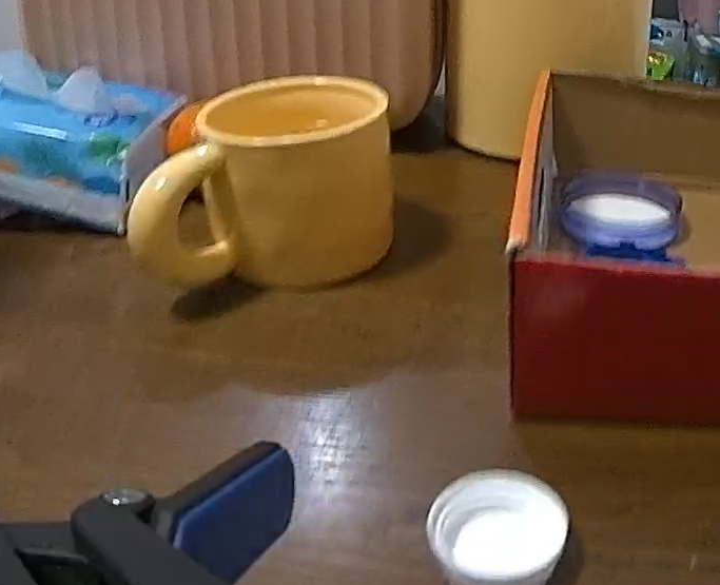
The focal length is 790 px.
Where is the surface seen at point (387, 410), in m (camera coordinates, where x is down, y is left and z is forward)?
(0.046, -0.010, 0.305)

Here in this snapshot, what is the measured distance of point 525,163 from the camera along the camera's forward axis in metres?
0.316

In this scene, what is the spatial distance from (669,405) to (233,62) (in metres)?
0.364

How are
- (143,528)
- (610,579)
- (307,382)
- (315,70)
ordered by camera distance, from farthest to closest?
(315,70) > (307,382) > (610,579) > (143,528)

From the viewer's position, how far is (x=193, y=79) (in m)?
0.518

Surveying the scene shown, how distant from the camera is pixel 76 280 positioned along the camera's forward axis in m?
0.411

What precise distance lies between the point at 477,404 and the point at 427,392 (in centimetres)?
2.1

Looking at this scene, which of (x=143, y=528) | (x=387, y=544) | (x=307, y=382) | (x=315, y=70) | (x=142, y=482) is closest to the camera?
(x=143, y=528)

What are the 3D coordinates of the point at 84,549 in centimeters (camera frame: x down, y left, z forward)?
(3.2, 3.7, 9.4)

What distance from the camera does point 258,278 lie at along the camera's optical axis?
38.9cm

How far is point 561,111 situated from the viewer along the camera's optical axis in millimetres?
449

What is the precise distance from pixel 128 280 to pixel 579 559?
0.272 m

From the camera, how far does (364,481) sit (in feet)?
0.898

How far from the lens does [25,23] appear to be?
20.39 inches

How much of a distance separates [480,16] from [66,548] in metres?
0.445

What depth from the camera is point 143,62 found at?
0.518m

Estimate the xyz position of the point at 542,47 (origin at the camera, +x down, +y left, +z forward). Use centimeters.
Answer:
(-15.3, -11.0, 46.6)

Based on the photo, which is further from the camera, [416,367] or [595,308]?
[416,367]

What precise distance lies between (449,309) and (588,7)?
0.744 feet

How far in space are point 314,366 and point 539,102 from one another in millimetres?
175

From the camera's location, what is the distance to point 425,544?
0.247 metres

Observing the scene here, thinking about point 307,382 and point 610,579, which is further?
point 307,382
